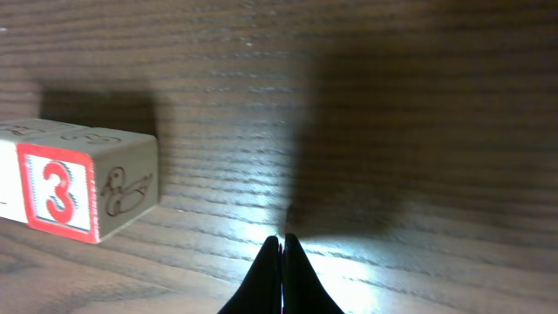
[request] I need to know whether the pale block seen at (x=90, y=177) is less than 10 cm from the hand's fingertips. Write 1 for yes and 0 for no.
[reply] 1
